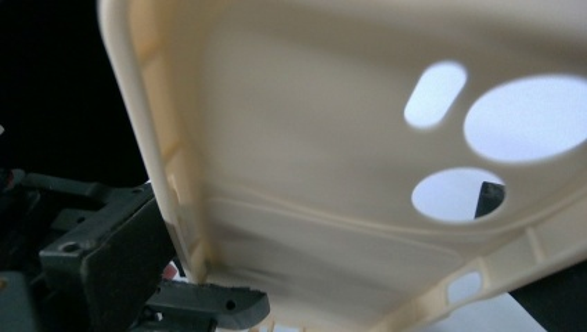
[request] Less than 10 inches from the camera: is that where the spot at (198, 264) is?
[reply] Yes.
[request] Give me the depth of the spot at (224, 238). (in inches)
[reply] 3.7
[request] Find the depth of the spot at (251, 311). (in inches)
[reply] 3.9
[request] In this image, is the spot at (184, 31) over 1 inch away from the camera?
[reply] Yes.
